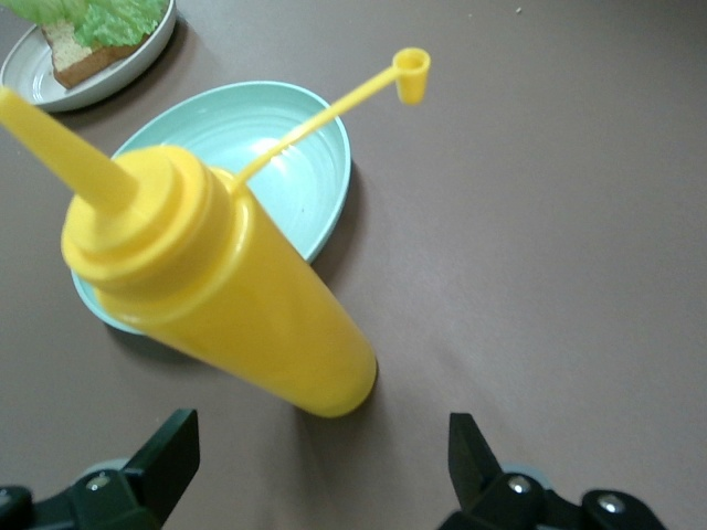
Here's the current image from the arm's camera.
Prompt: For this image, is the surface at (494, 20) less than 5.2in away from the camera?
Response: No

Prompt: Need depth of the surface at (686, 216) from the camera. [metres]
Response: 0.214

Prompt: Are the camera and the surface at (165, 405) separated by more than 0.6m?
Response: No

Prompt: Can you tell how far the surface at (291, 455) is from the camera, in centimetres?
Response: 20.8

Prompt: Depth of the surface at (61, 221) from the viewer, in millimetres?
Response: 340

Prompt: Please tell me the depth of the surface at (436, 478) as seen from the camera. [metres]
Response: 0.187

